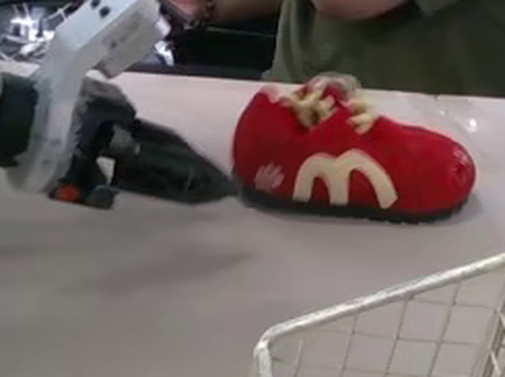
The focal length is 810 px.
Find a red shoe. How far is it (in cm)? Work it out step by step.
Location: (314, 149)
Edge pixels: (236, 134), (472, 163)
Span in the image = sqrt((472 - 236)^2 + (163 - 134)^2) = 238 px
Physical span: about 14.8 cm
Distance from the camera = focal length * physical span / span in the image = 810 * 14.8 / 238 = 50.4 cm
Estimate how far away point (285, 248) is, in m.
0.456
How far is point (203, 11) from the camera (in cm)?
117.3
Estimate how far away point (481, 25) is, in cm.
86.7
